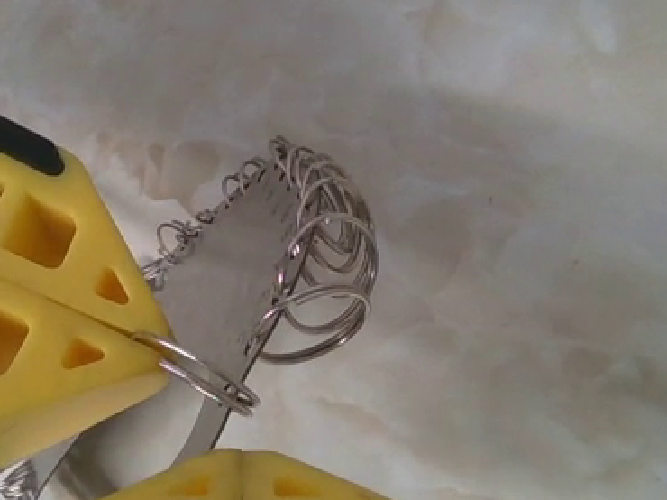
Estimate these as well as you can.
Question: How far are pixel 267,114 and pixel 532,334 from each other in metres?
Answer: 0.116

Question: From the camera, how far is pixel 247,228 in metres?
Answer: 0.177

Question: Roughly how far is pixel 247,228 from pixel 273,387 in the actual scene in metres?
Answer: 0.056

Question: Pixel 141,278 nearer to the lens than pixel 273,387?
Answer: yep

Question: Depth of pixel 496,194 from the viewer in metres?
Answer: 0.191

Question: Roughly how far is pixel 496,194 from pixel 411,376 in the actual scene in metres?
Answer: 0.052

